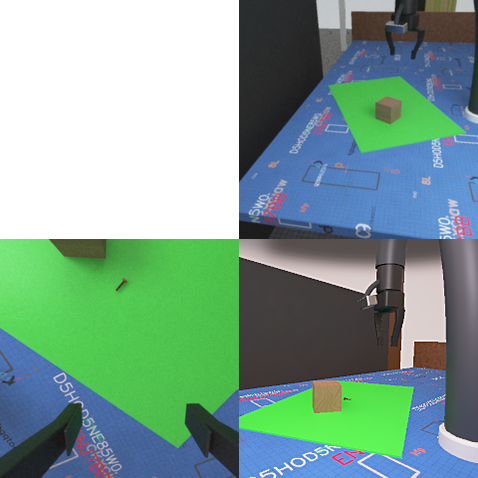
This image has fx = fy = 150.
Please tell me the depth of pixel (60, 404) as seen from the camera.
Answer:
about 25.7 centimeters
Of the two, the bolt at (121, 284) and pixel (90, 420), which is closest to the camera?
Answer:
the bolt at (121, 284)
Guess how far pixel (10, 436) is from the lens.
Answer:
about 27.3 centimeters
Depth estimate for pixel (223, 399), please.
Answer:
about 24.9 centimeters
